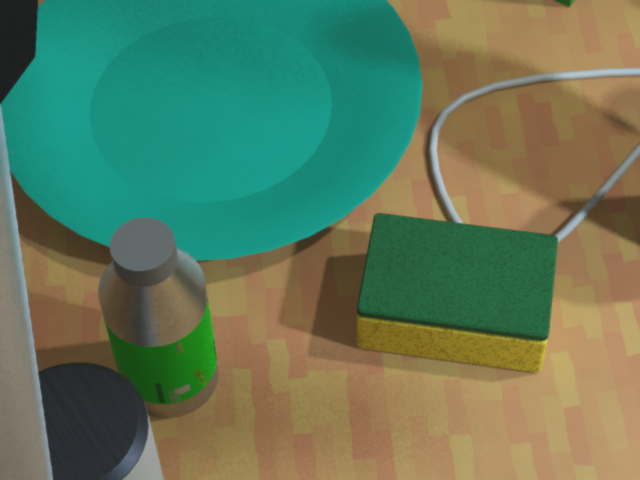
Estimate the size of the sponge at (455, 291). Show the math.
True size ~ 9.7 cm
Opposite edges: (362, 280), (551, 304)
Size in pixels = sqrt((551 - 362)**2 + (304 - 280)**2) = 191 px
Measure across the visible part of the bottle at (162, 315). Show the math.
True size ~ 5.0 cm
Opposite edges: (107, 330), (208, 304)
Size in pixels = sqrt((208 - 107)**2 + (330 - 304)**2) = 104 px
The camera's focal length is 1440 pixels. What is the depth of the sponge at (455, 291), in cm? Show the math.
Distance = focal length * true size / size in pixels = 1440 * 9.7 / 191 = 73.1 cm
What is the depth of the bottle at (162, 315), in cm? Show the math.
Distance = focal length * true size / size in pixels = 1440 * 5.0 / 104 = 69.2 cm
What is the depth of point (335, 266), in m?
0.80
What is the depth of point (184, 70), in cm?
87.8
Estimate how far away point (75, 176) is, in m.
0.82
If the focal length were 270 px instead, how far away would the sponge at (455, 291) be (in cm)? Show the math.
Distance = focal length * true size / size in pixels = 270 * 9.7 / 191 = 13.7 cm
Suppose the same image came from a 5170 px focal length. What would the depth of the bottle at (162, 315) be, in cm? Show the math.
Distance = focal length * true size / size in pixels = 5170 * 5.0 / 104 = 248.6 cm
